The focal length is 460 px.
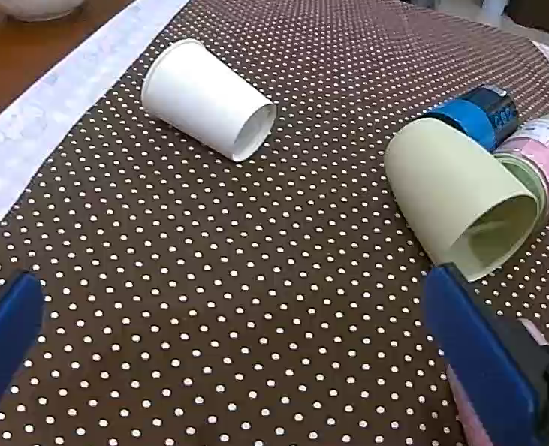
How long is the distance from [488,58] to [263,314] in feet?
1.823

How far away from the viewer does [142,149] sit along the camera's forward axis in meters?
0.347

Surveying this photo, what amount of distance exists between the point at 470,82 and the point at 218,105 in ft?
1.208

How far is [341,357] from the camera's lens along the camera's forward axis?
0.247m

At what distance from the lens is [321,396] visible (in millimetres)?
228

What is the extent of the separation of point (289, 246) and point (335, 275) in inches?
1.39

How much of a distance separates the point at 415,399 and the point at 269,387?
3.12 inches

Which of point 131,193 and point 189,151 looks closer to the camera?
point 131,193

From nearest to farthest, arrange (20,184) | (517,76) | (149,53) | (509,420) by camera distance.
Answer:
(509,420) < (20,184) < (149,53) < (517,76)

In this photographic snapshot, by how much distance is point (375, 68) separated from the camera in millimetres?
511

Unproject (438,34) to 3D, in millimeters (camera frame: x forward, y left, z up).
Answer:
(643, -262, 280)

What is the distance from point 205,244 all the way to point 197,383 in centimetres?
9.5

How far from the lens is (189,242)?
0.951 ft

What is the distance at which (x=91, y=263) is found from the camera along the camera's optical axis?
0.863 ft

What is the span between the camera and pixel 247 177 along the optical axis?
0.342 metres

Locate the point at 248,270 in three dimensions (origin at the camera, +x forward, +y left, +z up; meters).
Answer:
(0.280, 0.016, -0.029)

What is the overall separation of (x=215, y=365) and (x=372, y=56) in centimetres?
43.5

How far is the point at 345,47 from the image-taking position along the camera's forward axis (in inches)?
21.41

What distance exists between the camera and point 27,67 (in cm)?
41.2

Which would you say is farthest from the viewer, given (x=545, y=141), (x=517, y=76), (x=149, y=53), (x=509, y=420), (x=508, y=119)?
(x=517, y=76)

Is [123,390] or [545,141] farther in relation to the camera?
[545,141]

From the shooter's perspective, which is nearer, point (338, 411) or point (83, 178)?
point (338, 411)

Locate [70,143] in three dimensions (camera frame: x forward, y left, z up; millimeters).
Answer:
(335, 160, 59)
